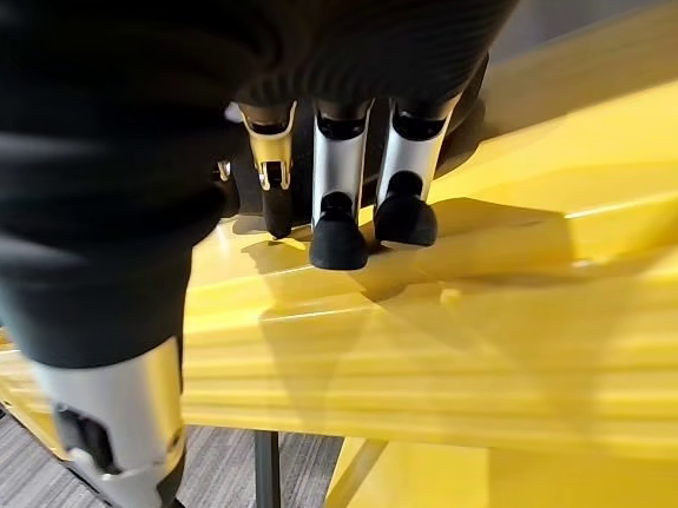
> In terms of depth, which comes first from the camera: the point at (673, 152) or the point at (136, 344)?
The point at (136, 344).
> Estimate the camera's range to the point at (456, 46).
Roughly 77 mm.
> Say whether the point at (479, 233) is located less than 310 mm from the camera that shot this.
Yes.
